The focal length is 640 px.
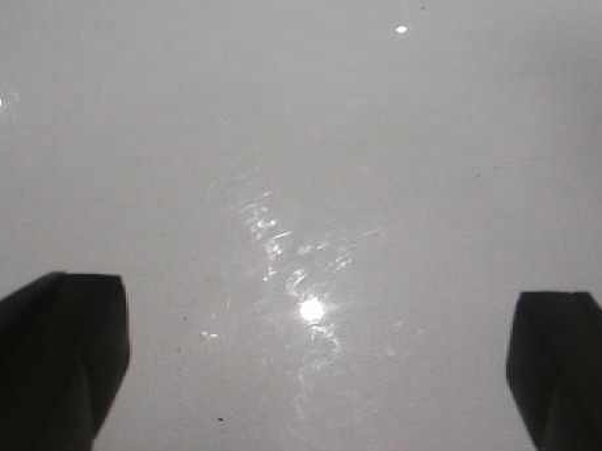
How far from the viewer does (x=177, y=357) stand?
0.40 meters

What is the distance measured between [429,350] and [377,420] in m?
0.05

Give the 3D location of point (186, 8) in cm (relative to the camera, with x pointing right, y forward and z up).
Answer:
(-11.0, 61.5, 21.0)

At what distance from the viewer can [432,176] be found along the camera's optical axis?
450 millimetres

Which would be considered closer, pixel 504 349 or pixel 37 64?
pixel 504 349

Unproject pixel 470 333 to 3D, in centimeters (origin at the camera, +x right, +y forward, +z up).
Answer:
(9.8, 37.7, -6.3)

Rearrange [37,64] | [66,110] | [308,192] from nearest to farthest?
1. [308,192]
2. [66,110]
3. [37,64]

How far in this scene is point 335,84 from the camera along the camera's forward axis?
0.52 metres

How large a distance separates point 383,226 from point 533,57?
20.4cm

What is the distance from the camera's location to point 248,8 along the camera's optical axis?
60.1 centimetres

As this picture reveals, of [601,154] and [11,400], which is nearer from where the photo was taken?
[11,400]

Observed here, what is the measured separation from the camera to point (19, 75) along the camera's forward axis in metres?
0.59

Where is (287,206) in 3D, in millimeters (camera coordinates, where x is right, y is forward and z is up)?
(-9, 452, 13)

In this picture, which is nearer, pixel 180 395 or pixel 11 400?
pixel 11 400

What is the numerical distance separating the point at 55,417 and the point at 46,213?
434mm

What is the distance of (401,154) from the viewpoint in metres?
0.47

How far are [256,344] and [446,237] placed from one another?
139 mm

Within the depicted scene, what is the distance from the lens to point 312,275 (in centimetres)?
41.5

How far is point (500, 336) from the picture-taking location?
14.68 inches

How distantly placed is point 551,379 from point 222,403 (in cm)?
30.6

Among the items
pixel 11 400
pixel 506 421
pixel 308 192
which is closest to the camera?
pixel 11 400

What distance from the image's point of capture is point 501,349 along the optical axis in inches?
14.52

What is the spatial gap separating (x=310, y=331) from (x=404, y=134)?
17.2 centimetres
